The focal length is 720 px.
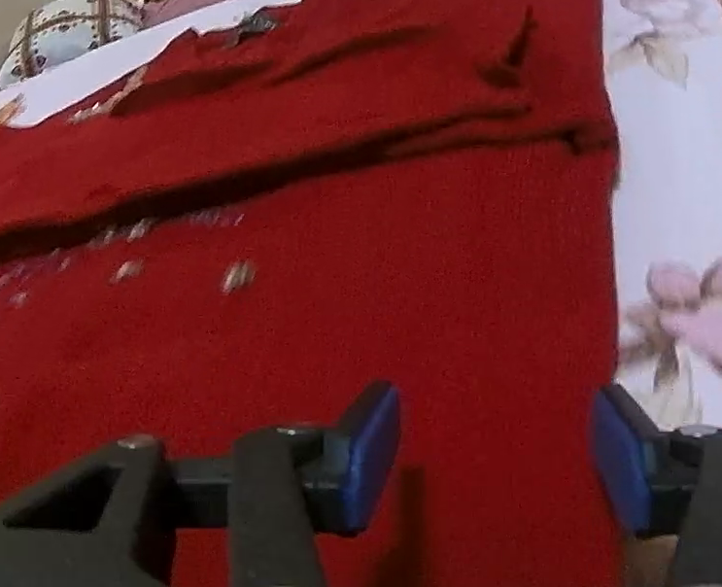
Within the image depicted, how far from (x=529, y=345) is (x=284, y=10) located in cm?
33.3

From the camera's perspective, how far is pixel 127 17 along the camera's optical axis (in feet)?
4.870

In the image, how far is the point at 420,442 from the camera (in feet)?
0.576

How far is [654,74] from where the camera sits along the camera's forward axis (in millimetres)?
268

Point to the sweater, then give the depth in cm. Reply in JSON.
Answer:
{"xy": [286, 250], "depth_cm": 25.3}

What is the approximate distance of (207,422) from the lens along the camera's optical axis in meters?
0.202

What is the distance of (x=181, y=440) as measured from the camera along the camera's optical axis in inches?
7.61

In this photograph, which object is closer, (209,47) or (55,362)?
(55,362)

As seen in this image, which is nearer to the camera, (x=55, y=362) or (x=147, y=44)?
(x=55, y=362)

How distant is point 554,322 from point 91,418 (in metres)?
0.148

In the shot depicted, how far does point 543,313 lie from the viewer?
7.51 inches

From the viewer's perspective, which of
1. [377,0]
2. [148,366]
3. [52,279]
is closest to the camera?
[148,366]

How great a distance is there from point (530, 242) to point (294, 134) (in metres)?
0.125

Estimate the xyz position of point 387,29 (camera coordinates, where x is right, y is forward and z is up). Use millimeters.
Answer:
(10, 345, 131)

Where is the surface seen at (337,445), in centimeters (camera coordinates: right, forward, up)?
(-0.4, 10.1, -2.1)

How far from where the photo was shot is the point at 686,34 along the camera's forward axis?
0.913 ft

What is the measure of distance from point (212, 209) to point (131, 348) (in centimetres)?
8.0

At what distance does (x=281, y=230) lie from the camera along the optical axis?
262mm
